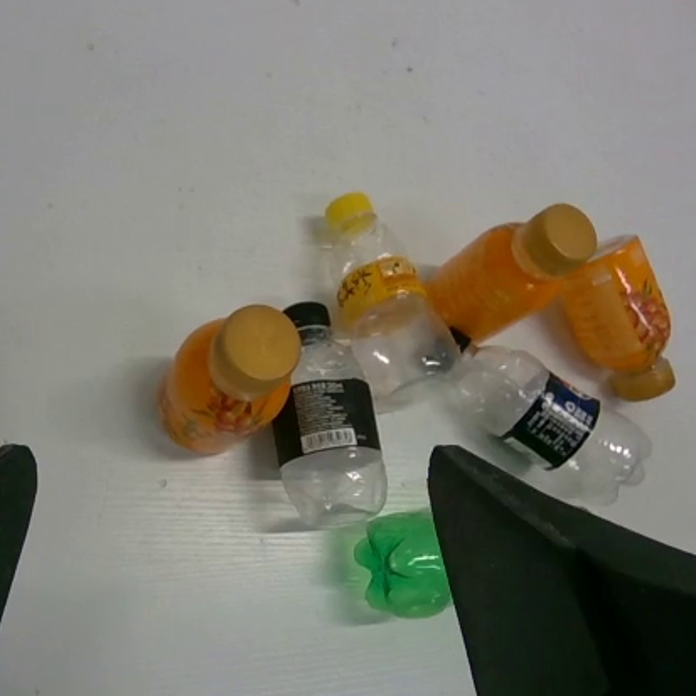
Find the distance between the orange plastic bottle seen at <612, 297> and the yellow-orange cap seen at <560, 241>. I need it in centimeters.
roughly 11.1 cm
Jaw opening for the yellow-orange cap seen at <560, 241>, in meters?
roughly 0.039 m
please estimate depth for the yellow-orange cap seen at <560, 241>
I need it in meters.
roughly 0.373 m
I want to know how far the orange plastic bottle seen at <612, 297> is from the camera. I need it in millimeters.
roughly 453 mm
